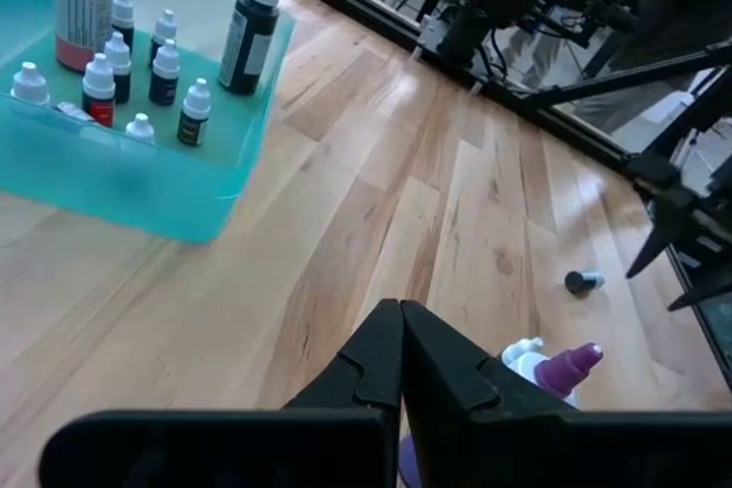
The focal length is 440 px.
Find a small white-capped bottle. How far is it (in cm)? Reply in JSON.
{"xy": [195, 104], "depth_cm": 30.2}
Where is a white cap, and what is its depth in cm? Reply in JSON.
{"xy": [36, 81], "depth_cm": 24.2}
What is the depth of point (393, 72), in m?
0.60
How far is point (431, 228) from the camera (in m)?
0.38
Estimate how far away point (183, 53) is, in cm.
40.7
